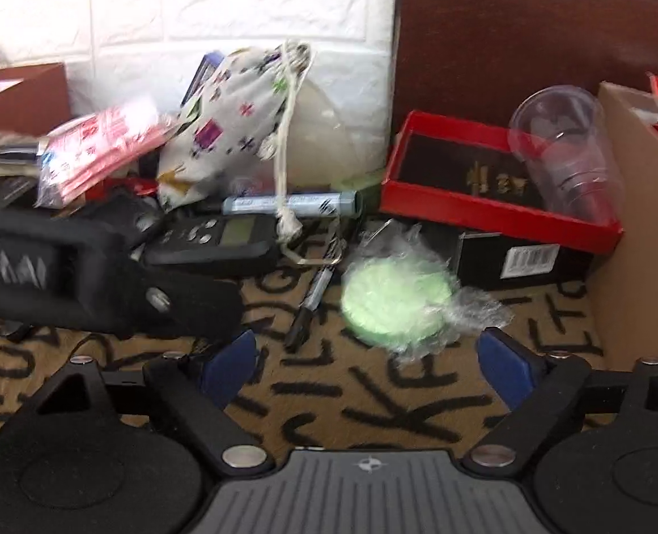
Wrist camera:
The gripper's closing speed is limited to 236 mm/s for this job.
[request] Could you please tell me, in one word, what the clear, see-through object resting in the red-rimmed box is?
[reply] Cup
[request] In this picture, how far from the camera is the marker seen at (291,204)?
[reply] Depth: 26.9 cm.
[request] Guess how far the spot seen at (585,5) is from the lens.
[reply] Approximately 21.3 cm.
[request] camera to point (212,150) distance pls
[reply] 27.1 cm from the camera.
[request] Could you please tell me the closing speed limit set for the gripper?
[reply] 236 mm/s
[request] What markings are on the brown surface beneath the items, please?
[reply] Black letters
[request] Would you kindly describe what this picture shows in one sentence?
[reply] A black gripper with blue pads faces a cluttered surface holding a patterned drawstring pouch, a red-rimmed box with a clear plastic cup, pens, and a pale green round item in clear wrapping.
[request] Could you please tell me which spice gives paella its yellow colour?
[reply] Saffron
